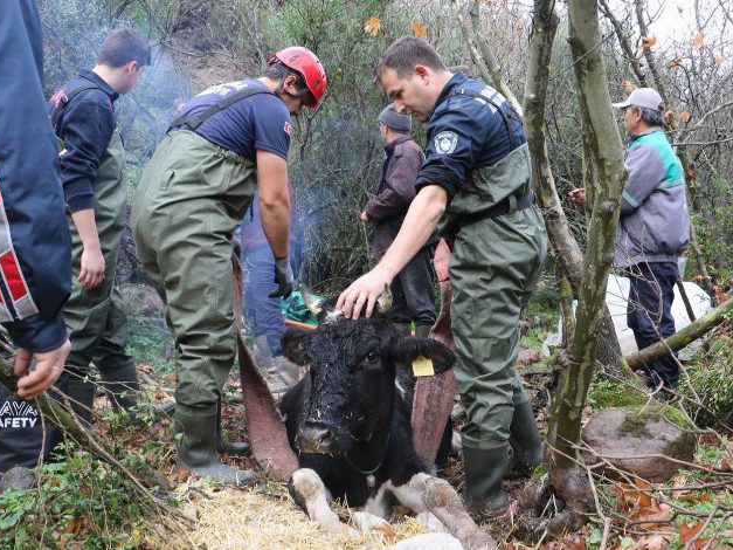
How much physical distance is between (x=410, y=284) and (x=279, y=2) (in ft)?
21.3

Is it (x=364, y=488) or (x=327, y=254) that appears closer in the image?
(x=364, y=488)

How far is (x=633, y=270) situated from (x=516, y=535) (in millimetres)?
3746

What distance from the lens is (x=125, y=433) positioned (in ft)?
14.0

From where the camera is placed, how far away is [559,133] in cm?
1155

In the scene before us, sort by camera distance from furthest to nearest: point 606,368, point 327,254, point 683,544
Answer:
point 327,254 > point 606,368 > point 683,544

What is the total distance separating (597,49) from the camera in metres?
3.21

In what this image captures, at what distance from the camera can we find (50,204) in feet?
7.18

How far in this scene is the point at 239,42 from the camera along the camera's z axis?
12.1 metres

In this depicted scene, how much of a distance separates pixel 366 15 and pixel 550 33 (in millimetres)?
5929

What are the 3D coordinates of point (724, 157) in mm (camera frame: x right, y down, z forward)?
(5297, -1741, 11232)

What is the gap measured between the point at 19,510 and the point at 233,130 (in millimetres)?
2531

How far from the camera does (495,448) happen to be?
4491 millimetres

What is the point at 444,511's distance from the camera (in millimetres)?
4202

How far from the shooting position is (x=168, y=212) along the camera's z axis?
183 inches

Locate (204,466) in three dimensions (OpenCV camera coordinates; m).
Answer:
(-1.03, 1.22, 4.75)

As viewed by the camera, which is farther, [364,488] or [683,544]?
[364,488]

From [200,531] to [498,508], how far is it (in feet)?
5.76

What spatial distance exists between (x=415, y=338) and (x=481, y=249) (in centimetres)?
66

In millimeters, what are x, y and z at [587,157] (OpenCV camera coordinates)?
(1070, -569, 3660)

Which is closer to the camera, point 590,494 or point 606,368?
point 590,494

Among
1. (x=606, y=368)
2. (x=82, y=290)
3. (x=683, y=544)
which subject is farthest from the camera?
(x=606, y=368)

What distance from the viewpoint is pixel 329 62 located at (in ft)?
33.8
